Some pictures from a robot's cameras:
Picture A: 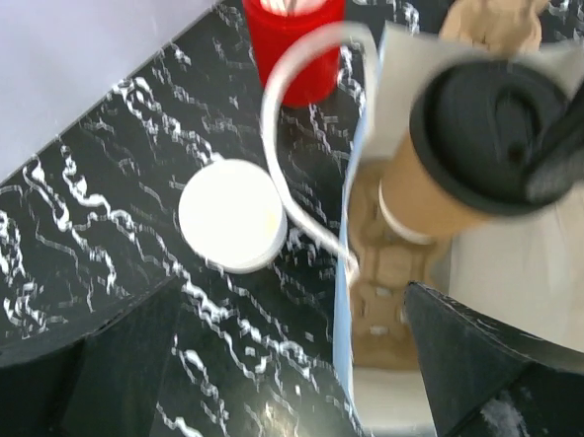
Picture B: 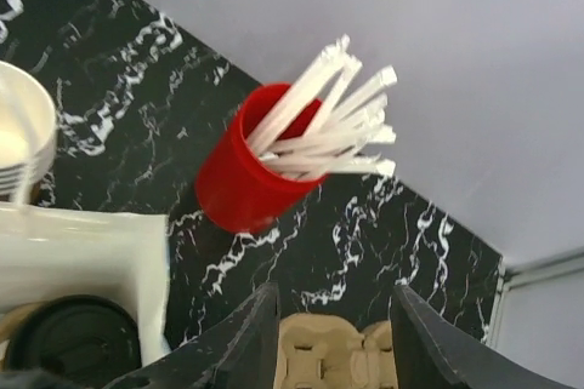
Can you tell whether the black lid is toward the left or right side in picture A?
right

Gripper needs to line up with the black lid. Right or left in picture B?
left

